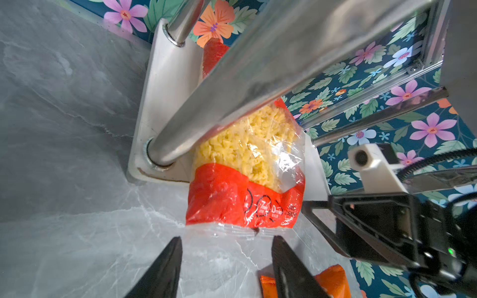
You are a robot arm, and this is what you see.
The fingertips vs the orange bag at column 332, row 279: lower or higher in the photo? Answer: Higher
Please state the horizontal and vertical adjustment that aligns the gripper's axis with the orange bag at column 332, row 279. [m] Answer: Right 0.183 m; down 0.242 m
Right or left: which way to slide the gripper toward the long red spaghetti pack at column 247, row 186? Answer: Right
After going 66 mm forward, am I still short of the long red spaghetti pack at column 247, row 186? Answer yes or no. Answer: No
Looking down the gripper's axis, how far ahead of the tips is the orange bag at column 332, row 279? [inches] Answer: About 4.1 in
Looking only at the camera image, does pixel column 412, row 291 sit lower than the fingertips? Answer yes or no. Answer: Yes
